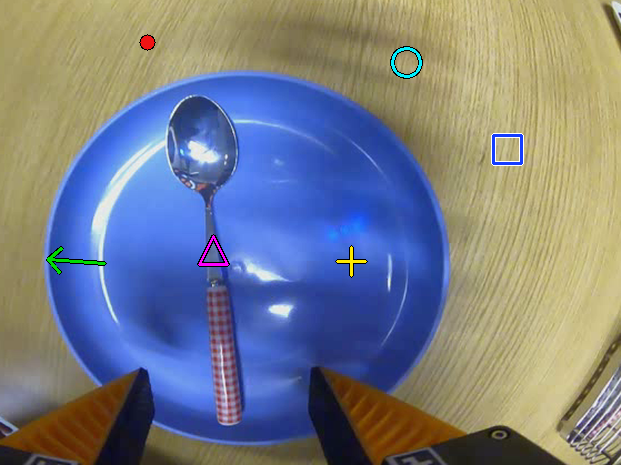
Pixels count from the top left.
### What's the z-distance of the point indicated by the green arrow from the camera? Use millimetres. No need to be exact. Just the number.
159

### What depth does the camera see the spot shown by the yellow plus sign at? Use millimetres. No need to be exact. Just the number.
183

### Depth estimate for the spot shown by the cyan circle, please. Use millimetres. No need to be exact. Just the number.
195

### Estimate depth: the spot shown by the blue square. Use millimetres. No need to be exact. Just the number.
193

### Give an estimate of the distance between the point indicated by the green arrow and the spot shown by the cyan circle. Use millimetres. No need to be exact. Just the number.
246

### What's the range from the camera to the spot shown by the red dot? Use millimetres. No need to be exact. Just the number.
196

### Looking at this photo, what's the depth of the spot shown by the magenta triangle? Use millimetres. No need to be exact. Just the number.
183

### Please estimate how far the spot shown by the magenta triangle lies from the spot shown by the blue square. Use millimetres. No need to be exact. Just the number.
184

